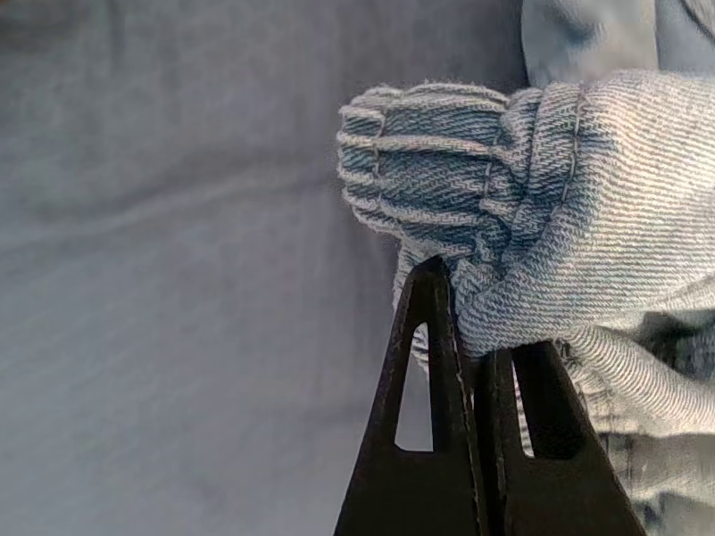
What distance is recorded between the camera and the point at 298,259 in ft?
0.624

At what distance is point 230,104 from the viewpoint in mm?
173

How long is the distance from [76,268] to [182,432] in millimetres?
63

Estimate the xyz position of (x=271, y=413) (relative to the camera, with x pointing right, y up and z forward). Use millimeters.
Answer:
(-29, -51, 203)

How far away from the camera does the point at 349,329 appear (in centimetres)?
20.2

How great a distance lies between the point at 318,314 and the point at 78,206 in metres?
0.077

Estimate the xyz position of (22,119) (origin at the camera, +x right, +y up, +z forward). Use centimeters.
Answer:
(-8.6, 3.8, 15.9)

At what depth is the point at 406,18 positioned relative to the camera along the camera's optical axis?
0.180 meters

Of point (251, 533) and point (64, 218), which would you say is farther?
point (251, 533)

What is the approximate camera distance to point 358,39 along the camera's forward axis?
0.179 metres

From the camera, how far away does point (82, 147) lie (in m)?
0.164

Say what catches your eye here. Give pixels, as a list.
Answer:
- denim shorts [643, 199]

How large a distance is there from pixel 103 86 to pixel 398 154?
0.089 m

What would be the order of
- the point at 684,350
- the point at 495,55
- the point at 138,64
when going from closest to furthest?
1. the point at 684,350
2. the point at 138,64
3. the point at 495,55

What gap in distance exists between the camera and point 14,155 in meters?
0.160

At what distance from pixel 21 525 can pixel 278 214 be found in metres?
0.129

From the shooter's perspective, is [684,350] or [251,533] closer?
[684,350]

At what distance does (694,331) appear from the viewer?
13.8 centimetres
